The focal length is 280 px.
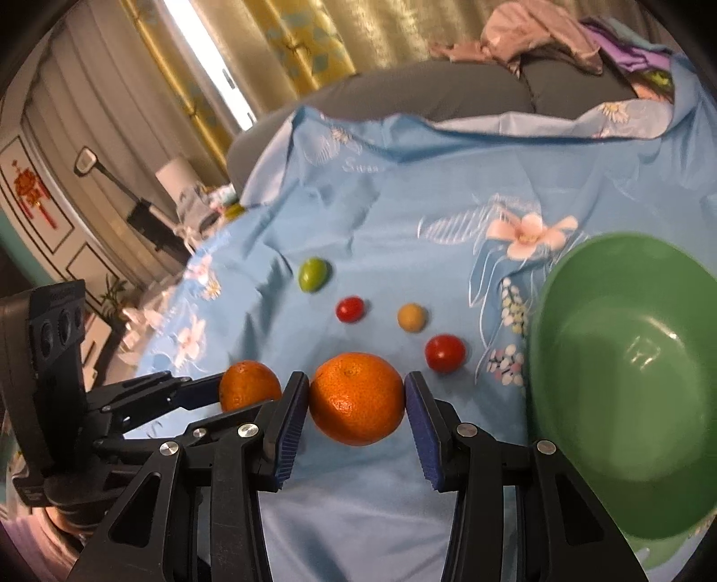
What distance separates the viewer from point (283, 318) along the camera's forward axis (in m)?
0.327

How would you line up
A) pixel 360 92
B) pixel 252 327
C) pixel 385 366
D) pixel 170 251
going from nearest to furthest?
1. pixel 385 366
2. pixel 252 327
3. pixel 360 92
4. pixel 170 251

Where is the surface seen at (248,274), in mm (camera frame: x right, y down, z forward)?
(-160, -49, 382)

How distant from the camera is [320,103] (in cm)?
47.8

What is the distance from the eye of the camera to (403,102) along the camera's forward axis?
42.7 centimetres

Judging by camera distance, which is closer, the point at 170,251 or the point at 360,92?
the point at 360,92

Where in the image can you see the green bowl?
(628, 381)

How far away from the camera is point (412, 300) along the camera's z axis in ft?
0.884

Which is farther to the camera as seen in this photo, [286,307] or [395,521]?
[286,307]

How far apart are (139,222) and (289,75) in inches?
38.32

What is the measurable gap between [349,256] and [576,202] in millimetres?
304

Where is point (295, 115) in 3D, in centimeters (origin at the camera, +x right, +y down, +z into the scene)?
(-13.1, -41.1, 47.8)

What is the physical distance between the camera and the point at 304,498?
155mm

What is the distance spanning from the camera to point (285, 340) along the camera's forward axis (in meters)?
0.301

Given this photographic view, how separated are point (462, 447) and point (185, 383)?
0.162m

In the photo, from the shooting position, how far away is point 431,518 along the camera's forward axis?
0.124 m

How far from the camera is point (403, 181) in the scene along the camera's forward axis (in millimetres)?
432

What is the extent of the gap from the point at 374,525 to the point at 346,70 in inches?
44.88
